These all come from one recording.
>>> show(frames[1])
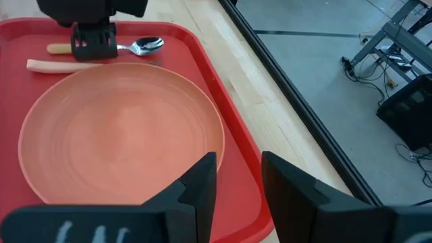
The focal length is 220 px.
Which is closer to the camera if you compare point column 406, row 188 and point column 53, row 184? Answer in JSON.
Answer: {"answer": "point column 53, row 184"}
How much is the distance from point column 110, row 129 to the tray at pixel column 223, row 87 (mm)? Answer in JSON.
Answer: {"answer_mm": 195}
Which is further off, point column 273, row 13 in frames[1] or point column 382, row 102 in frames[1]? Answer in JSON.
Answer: {"answer": "point column 273, row 13 in frames[1]"}
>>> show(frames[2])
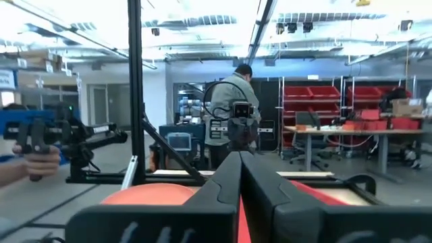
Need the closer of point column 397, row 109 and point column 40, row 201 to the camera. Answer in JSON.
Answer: {"answer": "point column 40, row 201"}
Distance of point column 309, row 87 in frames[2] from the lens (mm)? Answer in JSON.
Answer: {"answer_mm": 4041}
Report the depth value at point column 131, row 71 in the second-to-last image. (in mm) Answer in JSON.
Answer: {"answer_mm": 345}
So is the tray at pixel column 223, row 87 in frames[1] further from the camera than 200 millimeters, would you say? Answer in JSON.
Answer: {"answer": true}
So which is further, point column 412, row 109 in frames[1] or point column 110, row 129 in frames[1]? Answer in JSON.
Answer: {"answer": "point column 412, row 109 in frames[1]"}
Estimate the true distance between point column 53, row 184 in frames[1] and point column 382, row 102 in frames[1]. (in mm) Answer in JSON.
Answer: {"answer_mm": 2843}
